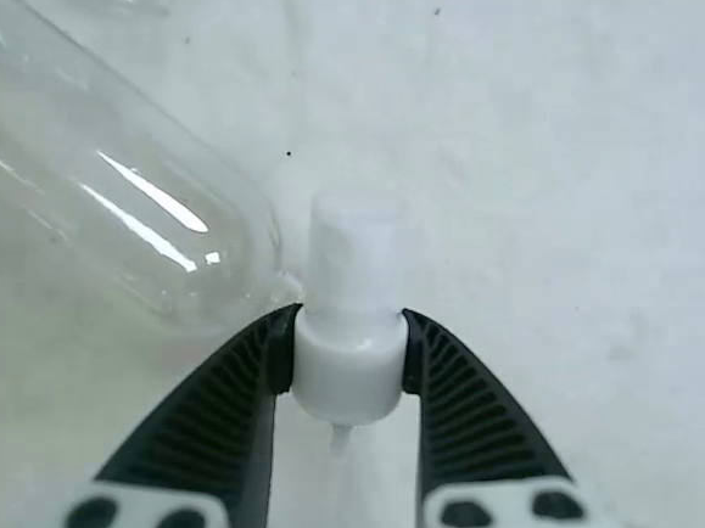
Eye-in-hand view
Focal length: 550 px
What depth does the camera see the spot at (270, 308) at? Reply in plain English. From the viewpoint of this photo, the spot at (270, 308) is 0.161 metres away.
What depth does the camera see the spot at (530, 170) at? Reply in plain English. From the viewpoint of this photo, the spot at (530, 170) is 0.163 metres away.
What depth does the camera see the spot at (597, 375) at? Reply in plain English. From the viewpoint of this photo, the spot at (597, 375) is 0.173 metres away.
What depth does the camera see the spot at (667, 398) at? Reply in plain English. From the viewpoint of this photo, the spot at (667, 398) is 0.176 metres away.
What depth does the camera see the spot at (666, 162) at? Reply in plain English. From the viewpoint of this photo, the spot at (666, 162) is 0.166 metres away.
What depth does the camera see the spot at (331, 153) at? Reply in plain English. From the viewpoint of this photo, the spot at (331, 153) is 0.157 metres away.
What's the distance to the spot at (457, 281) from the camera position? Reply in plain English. The distance between the lens and the spot at (457, 281) is 0.165 metres.
